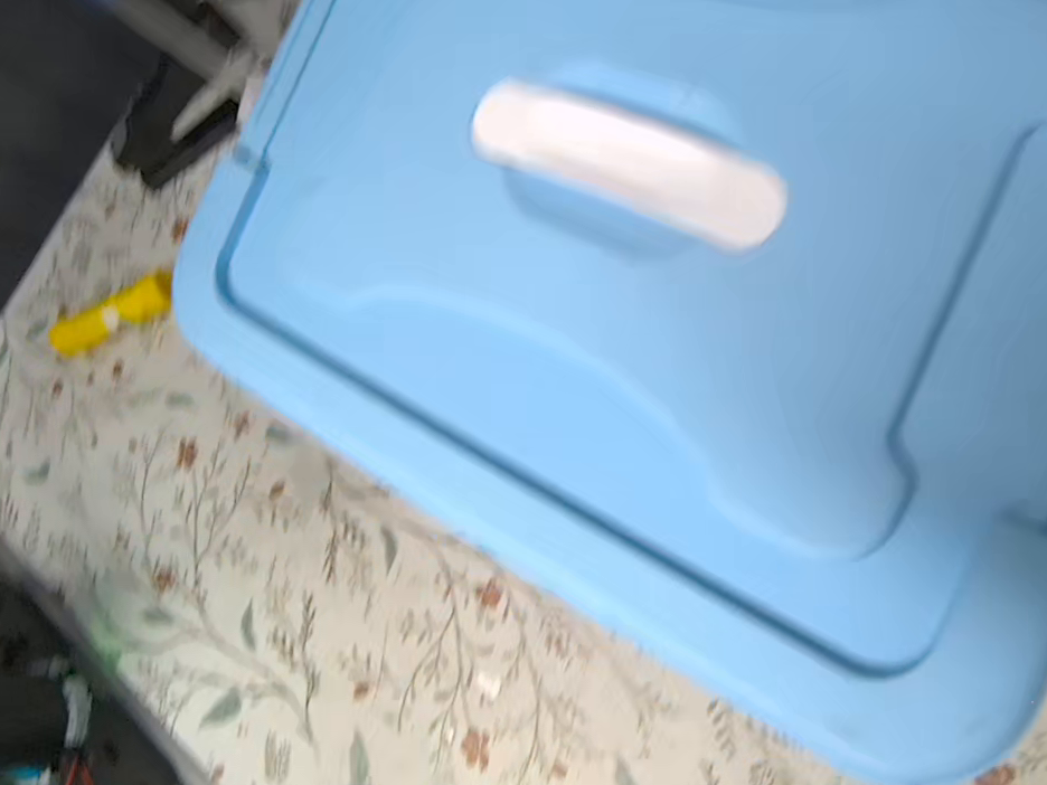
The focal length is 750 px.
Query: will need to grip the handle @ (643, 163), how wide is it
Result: 3 cm
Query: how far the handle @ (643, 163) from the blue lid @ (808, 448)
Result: 9 cm
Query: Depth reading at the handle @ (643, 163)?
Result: 23 cm
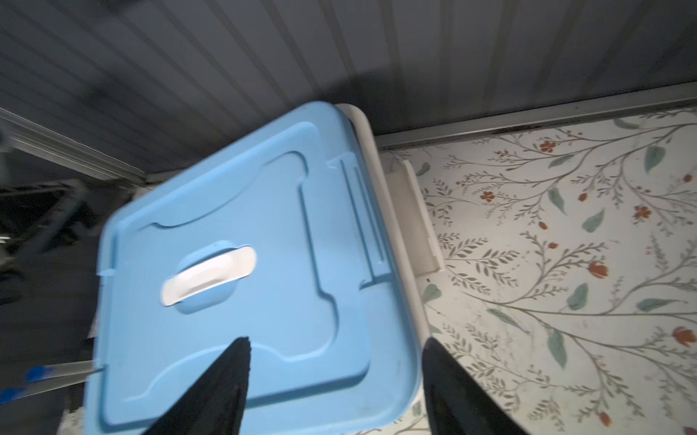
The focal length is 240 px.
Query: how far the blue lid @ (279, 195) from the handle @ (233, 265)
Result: 7 cm
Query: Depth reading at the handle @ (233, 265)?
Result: 22 cm
